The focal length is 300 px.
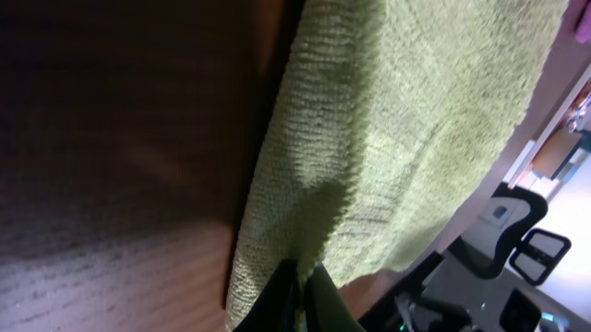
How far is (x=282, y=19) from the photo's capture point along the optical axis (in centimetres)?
7.3

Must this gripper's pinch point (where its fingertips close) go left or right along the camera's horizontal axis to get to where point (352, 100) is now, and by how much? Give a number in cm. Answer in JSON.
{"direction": "right", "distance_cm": 1.7}

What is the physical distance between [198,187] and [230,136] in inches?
0.65

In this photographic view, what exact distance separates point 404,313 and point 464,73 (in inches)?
10.43

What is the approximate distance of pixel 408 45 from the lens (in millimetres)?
109

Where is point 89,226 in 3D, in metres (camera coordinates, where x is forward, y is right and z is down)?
(0.066, -0.046, 0.013)

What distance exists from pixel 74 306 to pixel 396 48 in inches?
4.84

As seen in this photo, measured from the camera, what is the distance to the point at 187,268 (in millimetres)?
97

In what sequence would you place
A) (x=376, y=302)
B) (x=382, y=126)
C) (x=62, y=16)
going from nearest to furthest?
(x=62, y=16)
(x=382, y=126)
(x=376, y=302)

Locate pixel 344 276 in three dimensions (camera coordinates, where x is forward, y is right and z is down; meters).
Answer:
(0.191, 0.030, 0.070)

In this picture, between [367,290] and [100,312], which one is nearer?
[100,312]

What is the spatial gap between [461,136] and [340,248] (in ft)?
0.362

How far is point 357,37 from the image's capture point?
0.270 ft

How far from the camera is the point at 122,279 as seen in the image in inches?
3.18

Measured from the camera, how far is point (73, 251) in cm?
6.6

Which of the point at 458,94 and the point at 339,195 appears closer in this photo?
the point at 339,195

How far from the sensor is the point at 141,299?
9.0 centimetres

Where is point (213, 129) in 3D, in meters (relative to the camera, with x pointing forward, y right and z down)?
(0.075, -0.021, -0.009)

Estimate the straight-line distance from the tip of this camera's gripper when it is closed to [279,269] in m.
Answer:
0.014

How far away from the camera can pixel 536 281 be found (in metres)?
1.440

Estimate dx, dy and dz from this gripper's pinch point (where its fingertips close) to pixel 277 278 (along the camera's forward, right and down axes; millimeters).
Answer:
(-18, -4, -5)

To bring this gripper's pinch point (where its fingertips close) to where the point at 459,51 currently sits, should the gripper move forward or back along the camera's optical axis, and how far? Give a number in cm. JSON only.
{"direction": "forward", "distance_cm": 4.2}

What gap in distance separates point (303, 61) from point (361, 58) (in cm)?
1.7

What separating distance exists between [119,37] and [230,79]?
25 millimetres

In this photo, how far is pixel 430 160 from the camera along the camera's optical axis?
0.188 metres

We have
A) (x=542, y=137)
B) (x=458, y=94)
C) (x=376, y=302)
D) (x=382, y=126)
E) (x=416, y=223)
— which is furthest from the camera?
(x=542, y=137)

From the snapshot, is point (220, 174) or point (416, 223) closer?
point (220, 174)
